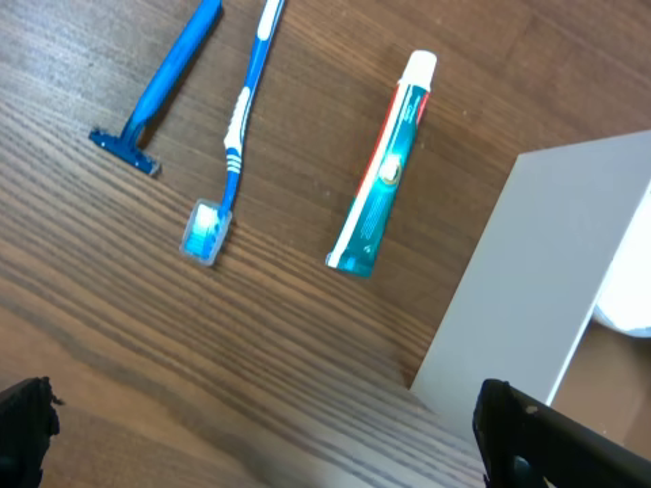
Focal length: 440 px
1. To set a sponge in the same half of the image as the blue razor located at [120, 144], should the robot put it in the left or right half?
left
2. To lose sight of the blue toothbrush located at [209, 218] as quickly as possible by panning, which way should the camera go, left or right?
right
3. If a hand at the photo's centre retreats from the blue toothbrush located at [209, 218], does it go right or left?
right
